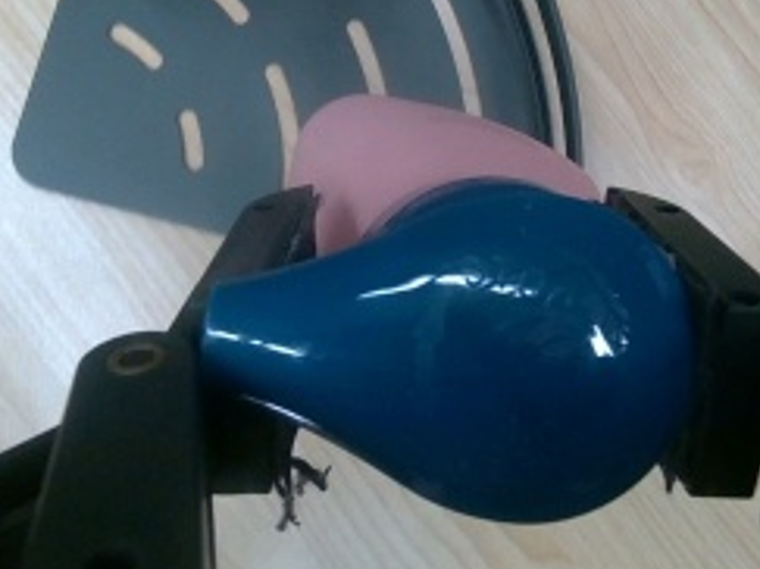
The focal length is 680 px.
(1) If only the left half of the picture were kept, would the part of the dark slotted corner rack at (98, 142) be cropped out?
Solution: no
(2) Imagine arms parked at each side of the frame. Which arm, left or right, would need to stretch less to reach the dark slotted corner rack at (98, 142)?
Solution: left
